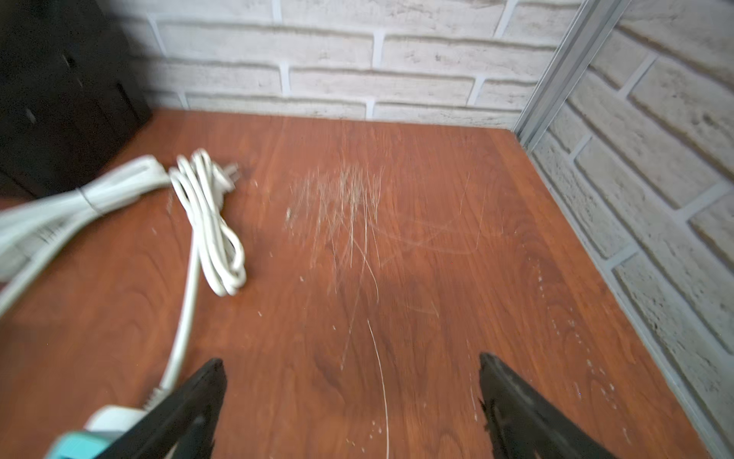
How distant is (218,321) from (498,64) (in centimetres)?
49.9

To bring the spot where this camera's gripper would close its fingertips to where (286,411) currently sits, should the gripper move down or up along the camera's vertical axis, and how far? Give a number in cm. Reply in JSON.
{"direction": "down", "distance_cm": 7.2}

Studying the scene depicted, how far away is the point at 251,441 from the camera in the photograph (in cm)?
17.1

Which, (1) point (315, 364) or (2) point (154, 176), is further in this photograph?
(2) point (154, 176)

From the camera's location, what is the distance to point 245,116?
386 mm

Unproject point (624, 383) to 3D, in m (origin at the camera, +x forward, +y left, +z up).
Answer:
(0.212, -0.222, -0.121)

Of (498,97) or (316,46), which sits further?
(498,97)

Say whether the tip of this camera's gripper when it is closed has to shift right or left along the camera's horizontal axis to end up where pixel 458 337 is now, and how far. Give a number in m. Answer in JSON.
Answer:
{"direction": "right", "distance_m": 0.087}

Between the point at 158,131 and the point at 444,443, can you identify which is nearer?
the point at 444,443

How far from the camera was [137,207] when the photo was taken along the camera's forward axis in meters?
0.276

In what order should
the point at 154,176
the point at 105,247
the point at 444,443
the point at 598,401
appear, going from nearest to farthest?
the point at 444,443 → the point at 598,401 → the point at 105,247 → the point at 154,176

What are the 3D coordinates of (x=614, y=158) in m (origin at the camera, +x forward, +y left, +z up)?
(0.325, -0.328, 0.080)

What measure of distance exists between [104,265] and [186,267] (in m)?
0.074

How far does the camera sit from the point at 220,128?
1.198 ft

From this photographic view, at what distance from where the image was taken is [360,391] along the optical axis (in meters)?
0.193

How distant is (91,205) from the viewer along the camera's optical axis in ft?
0.849

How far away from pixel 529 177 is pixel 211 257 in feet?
1.296

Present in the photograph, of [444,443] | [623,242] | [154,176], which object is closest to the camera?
[444,443]

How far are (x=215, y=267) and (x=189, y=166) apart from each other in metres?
0.123

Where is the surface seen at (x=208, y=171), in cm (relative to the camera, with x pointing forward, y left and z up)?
(27.1, 15.5, 5.3)

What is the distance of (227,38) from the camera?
36.9cm

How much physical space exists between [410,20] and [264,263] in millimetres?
363

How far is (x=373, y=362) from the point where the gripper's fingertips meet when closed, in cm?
12.1

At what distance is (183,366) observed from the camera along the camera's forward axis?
19.4 centimetres

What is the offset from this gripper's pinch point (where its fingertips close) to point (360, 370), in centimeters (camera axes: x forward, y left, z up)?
(10.5, -0.3, -5.5)

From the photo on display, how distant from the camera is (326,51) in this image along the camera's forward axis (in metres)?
0.385

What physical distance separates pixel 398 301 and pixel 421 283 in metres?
0.030
